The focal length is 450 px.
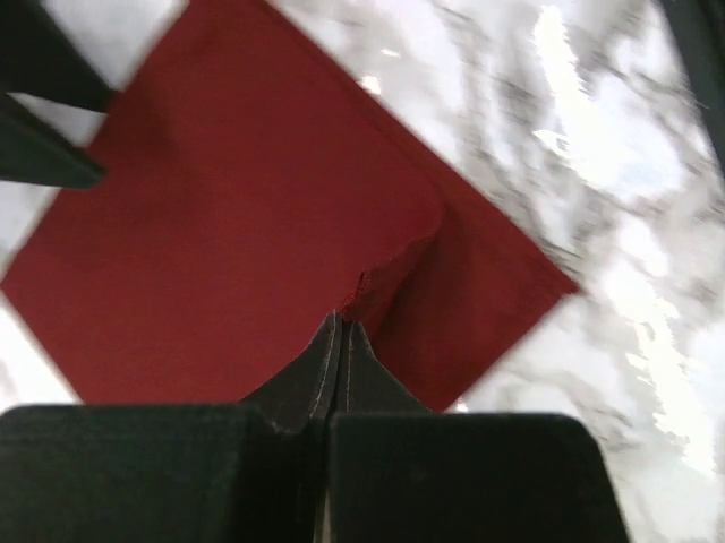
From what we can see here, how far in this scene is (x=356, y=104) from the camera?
21.7 centimetres

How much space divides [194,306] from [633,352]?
0.719 feet

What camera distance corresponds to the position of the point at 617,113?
0.615ft

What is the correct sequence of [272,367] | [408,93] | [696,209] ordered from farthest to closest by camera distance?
[272,367] → [408,93] → [696,209]

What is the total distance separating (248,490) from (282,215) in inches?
7.75

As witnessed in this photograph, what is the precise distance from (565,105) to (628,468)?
0.16 meters

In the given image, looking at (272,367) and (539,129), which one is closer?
(539,129)

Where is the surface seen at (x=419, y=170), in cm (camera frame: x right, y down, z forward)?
(2.5, -5.0, 20.9)

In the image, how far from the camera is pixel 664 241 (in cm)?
18.4

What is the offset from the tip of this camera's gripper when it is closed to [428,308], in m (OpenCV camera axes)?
(0.036, -0.004, 0.058)

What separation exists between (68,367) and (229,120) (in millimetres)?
188

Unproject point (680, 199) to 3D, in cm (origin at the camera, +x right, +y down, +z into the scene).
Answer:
(13.0, -3.2, 18.2)

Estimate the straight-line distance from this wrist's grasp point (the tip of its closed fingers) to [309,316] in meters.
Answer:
0.08

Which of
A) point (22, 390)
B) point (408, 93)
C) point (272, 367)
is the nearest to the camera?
point (408, 93)

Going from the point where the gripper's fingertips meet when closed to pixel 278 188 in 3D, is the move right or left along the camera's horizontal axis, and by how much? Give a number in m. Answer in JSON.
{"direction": "left", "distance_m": 0.039}

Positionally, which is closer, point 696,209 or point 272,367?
point 696,209

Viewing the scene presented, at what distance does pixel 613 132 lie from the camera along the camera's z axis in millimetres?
188

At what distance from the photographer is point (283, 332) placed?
0.23 metres

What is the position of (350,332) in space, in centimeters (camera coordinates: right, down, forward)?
(-0.4, 1.6, 13.0)

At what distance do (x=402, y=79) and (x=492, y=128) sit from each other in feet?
0.16

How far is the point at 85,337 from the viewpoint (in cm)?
27.3

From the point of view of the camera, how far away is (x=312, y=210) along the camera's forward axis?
0.23 meters

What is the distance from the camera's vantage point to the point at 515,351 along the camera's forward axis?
0.20 m

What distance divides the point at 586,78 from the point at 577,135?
0.080 ft

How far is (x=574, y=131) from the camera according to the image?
0.631ft

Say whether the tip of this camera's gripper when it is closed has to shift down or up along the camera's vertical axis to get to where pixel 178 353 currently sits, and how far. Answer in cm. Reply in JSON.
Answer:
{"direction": "down", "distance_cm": 2.5}
